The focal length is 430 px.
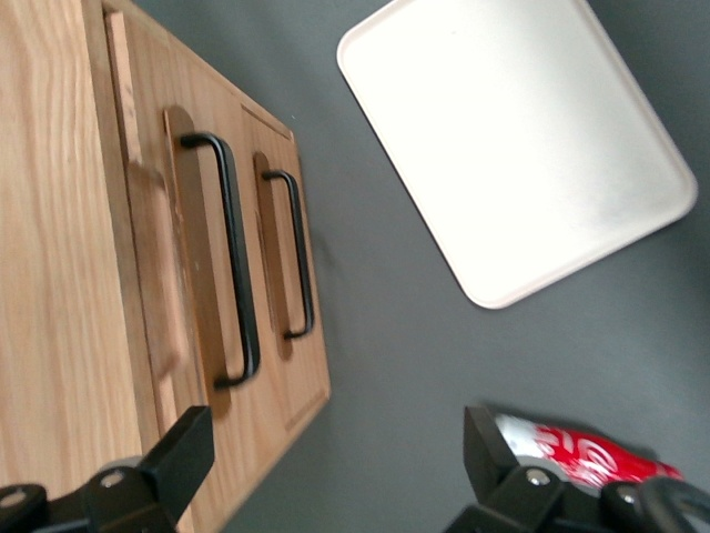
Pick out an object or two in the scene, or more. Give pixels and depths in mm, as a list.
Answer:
- bottom drawer [273,379]: 376 mm

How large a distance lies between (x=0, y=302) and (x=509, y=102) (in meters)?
0.507

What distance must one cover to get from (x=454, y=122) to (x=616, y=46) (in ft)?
0.635

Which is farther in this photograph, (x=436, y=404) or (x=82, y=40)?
(x=436, y=404)

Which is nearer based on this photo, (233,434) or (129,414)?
(129,414)

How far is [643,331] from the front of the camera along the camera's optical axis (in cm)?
47.7

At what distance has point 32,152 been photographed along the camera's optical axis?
235 millimetres

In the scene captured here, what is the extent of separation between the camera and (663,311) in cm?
47.2

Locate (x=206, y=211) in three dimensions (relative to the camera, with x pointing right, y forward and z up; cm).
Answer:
(-10.8, 30.1, 3.9)

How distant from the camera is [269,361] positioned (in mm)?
369

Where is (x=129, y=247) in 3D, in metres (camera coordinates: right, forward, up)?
(-0.126, 0.231, 0.011)

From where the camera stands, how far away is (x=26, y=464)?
25.0cm

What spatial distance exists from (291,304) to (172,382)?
0.610 ft

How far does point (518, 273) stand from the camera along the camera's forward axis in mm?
502

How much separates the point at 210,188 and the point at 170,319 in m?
0.104

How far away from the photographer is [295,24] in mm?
546

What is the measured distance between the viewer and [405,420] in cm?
53.3

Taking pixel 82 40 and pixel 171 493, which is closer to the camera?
pixel 171 493
